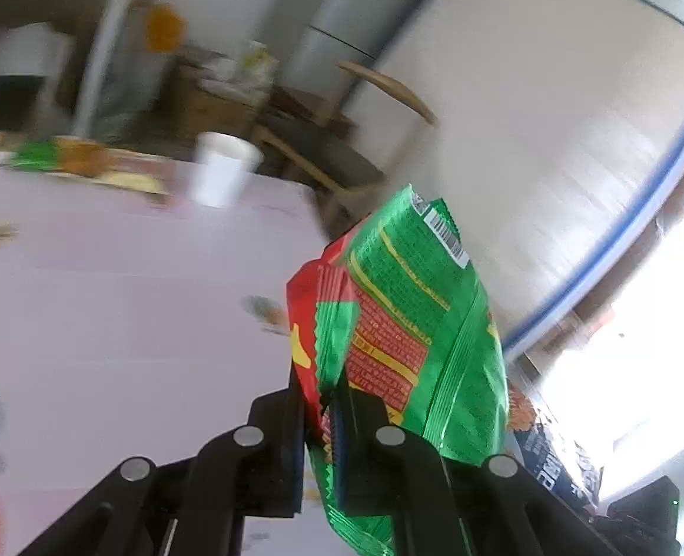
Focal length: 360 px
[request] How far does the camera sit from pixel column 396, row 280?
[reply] Around 14.2 centimetres.
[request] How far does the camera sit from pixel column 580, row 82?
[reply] Around 100.2 centimetres.
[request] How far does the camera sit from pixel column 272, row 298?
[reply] Around 38.4 centimetres.
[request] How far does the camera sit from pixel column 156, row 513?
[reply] Around 5.7 centimetres.
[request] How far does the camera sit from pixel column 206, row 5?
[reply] Around 155.1 centimetres.
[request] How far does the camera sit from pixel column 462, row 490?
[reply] Around 7.0 centimetres.
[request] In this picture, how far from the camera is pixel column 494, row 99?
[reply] Around 125.6 centimetres.
